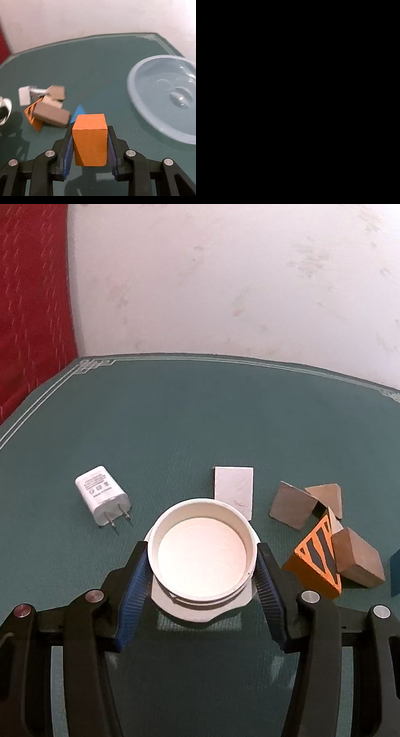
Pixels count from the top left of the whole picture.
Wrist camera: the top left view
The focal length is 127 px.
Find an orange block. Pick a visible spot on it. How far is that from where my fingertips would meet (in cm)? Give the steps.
Where the fingertips would meet: at (92, 131), depth ≈ 12.9 cm
Orange block: at (90, 143), depth ≈ 9.9 cm
Forward = object depth − fingertip depth = 9.9 − 12.9 = -3.0 cm
Right of the fingertips ≈ -0.2 cm
Down from the fingertips ≈ 0.2 cm
Straight-line distance = √(forward² + right² + down²) = √((-3.0)² + (-0.2)² + 0.2²) = 3.0 cm
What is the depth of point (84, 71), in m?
0.316
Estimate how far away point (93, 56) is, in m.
0.370
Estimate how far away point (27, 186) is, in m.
0.131
